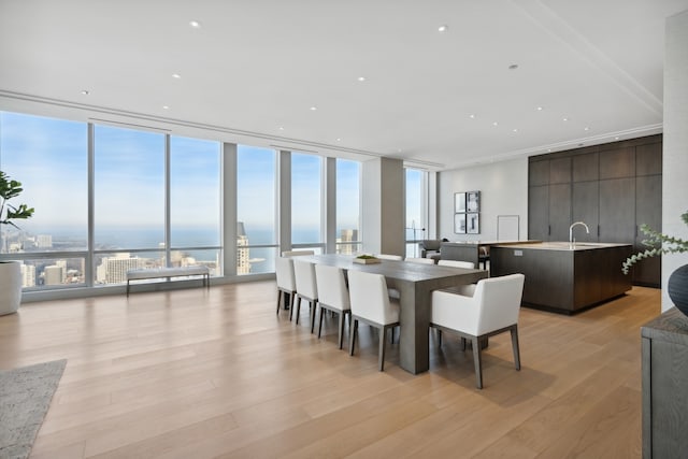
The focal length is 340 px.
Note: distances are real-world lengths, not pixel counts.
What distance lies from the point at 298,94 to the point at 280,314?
2.97 m

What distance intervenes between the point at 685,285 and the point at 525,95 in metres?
4.16

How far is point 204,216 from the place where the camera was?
705cm

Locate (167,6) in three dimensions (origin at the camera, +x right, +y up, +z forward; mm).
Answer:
(-1404, 1766, 2688)

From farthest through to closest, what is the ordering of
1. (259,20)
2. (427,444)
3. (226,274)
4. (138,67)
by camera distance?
(226,274) > (138,67) > (259,20) > (427,444)

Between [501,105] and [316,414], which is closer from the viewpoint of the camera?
[316,414]

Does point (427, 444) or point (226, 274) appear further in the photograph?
point (226, 274)

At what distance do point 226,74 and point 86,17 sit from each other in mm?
1336

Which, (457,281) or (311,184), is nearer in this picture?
(457,281)

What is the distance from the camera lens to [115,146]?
20.2ft

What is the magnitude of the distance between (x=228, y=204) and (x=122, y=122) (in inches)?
94.3

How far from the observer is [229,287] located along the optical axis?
669cm

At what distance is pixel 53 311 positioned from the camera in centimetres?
480

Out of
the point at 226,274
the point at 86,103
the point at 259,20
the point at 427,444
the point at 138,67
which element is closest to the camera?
the point at 427,444

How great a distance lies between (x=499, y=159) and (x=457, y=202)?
185 centimetres

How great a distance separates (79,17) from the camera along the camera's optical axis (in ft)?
9.29

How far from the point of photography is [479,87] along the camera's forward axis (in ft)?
14.0

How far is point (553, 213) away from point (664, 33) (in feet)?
18.4

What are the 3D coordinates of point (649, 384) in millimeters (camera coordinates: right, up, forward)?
(1036, -524, 1146)

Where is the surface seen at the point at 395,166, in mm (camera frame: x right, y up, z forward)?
(1328, 1649, 8805)

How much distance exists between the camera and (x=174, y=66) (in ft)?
12.1

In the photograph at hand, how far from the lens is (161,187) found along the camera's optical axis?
6.58 meters

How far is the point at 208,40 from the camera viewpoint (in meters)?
3.17
